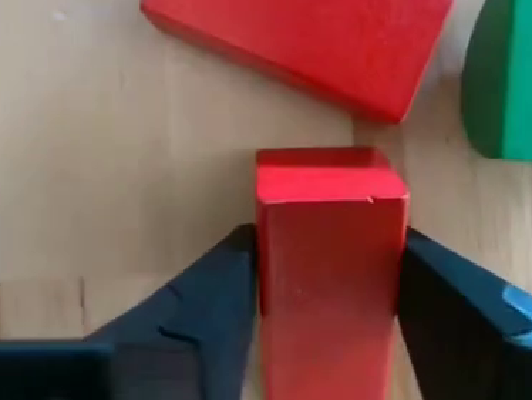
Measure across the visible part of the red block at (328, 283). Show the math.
Real span ≈ 2.7 cm
Edge pixels: (261, 283), (397, 283)
Apparent span = 397 − 261 = 136 px
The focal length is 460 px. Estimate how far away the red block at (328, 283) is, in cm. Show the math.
Depth = focal length × real span / apparent span = 460 × 2.7 / 136 = 9.1 cm
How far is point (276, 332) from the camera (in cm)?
9.0
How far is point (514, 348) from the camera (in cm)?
5.7
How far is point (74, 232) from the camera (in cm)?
10.7
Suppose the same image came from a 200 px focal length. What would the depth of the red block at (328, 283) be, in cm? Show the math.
Depth = focal length × real span / apparent span = 200 × 2.7 / 136 = 4.0 cm
